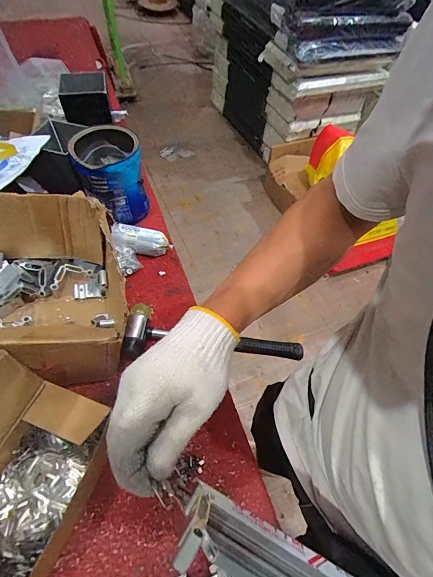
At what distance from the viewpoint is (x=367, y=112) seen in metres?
1.555

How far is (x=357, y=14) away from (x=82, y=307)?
1.386 metres

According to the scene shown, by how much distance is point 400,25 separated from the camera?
47.71 inches

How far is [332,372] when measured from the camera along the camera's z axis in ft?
1.131

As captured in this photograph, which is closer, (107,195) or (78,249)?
(78,249)

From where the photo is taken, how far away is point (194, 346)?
11.28 inches

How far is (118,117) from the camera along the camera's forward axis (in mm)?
760

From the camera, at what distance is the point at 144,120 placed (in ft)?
4.815

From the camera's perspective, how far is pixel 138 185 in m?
0.591

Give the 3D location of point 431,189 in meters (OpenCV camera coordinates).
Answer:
(0.131, -0.060, 0.193)

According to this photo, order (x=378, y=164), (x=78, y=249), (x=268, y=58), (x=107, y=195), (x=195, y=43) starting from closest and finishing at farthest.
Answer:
(x=378, y=164), (x=78, y=249), (x=107, y=195), (x=268, y=58), (x=195, y=43)

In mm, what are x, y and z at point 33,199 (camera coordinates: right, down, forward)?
(-248, -120, 429)

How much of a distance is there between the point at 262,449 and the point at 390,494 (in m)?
0.353

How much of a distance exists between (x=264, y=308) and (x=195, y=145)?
1.503 meters

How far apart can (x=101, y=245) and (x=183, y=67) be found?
1469 mm

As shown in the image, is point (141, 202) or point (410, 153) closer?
point (410, 153)

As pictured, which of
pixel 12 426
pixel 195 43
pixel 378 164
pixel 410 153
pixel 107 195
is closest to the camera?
pixel 410 153

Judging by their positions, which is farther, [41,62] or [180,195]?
[180,195]

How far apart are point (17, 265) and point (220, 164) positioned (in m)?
1.410

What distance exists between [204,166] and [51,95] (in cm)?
103.8

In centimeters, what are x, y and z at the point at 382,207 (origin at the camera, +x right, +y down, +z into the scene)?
(15.5, -7.6, 29.7)

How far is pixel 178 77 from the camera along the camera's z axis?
155.2cm

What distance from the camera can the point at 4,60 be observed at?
59.0cm
